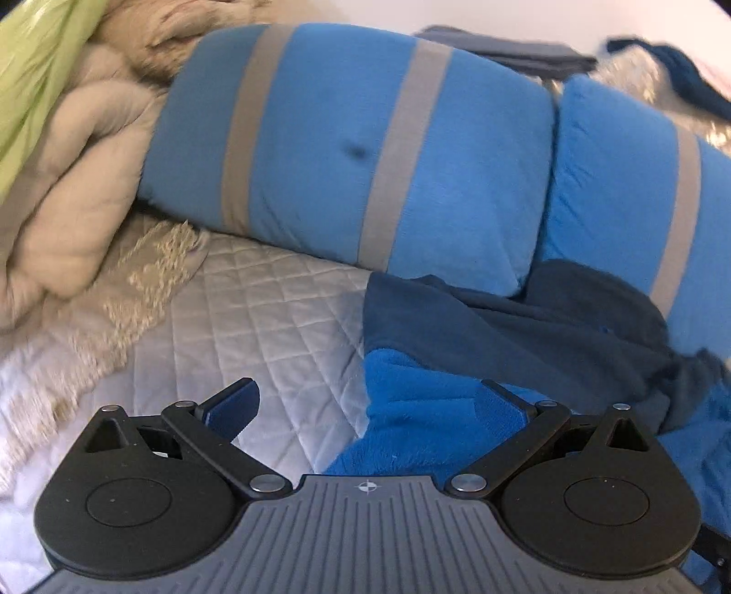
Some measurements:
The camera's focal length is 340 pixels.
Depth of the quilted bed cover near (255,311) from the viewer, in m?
around 0.345 m
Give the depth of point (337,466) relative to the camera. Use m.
around 0.195 m
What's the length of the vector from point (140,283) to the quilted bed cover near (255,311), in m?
around 0.161 m
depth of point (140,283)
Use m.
around 0.343 m
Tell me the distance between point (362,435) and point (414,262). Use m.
around 0.216 m
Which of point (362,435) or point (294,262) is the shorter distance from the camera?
point (362,435)
